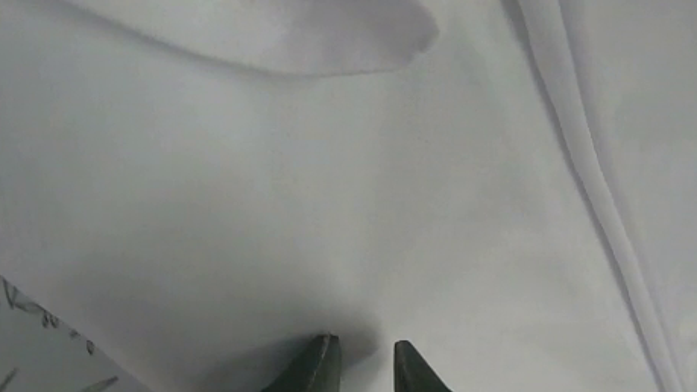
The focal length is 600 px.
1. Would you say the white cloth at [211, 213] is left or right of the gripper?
Left for the white cloth at [211, 213].
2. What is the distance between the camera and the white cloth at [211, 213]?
Maybe 12.4 centimeters.
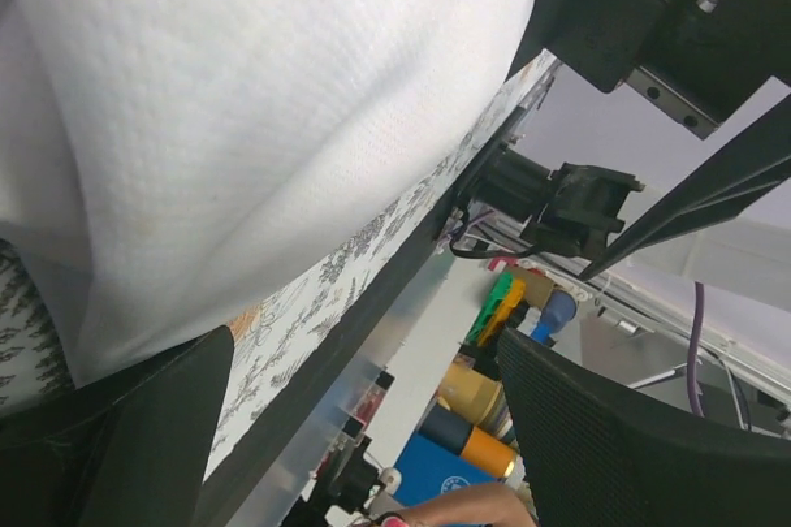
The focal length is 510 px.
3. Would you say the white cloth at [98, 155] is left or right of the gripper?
Left for the white cloth at [98, 155].
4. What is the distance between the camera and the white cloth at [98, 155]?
Maybe 6.0 centimeters.
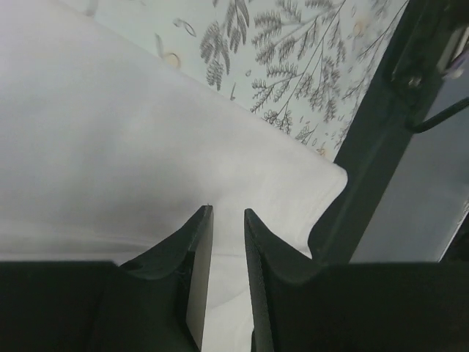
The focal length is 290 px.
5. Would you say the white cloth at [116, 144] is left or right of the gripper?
Left for the white cloth at [116, 144].
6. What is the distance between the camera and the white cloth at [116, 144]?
Maybe 14.0 centimeters.
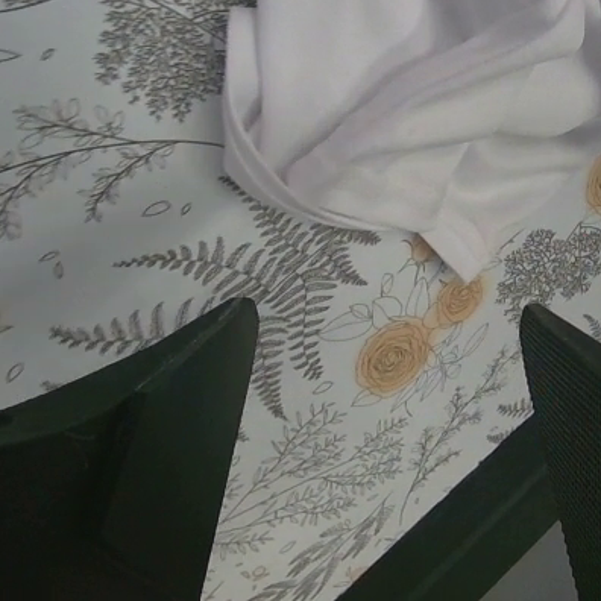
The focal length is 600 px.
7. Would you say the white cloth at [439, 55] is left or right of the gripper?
Right for the white cloth at [439, 55].
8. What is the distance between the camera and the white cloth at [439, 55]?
Maybe 17.4 centimeters.
